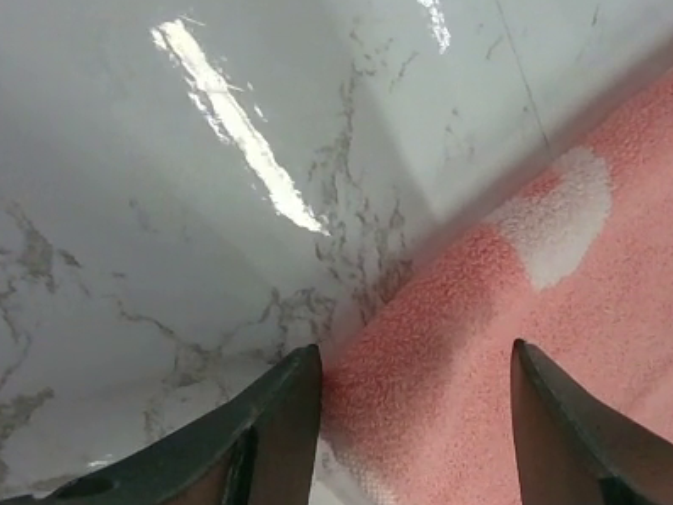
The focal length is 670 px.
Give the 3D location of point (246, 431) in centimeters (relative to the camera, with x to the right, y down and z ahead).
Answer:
(-1.2, 2.5, 9.3)

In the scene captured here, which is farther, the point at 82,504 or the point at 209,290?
the point at 209,290

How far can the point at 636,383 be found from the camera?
0.700 feet

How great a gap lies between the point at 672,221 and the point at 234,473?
166 millimetres

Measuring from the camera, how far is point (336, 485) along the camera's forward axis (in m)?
0.172

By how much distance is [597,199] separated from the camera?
0.167 meters

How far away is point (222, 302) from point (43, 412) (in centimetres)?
3.9

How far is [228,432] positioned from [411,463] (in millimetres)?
80

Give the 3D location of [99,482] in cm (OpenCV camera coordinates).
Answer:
(-2.6, 2.6, 7.7)

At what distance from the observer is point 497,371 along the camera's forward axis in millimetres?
173

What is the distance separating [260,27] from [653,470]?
10.2 centimetres

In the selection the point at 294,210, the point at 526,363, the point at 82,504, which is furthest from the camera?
the point at 294,210

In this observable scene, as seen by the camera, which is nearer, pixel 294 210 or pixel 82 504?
pixel 82 504

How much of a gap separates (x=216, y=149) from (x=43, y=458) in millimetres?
67

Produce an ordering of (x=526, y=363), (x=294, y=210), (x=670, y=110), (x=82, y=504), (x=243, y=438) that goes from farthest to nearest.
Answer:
(x=670, y=110), (x=294, y=210), (x=526, y=363), (x=243, y=438), (x=82, y=504)

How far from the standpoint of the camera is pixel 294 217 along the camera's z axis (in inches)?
5.67

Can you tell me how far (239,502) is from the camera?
0.083 m

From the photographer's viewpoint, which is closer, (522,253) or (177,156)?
(177,156)

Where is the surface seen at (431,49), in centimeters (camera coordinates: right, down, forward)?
(2.1, -4.5, 14.9)

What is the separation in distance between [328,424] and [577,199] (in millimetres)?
83

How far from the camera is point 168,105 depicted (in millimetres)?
125

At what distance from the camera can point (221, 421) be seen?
98 millimetres

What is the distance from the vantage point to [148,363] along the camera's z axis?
138mm
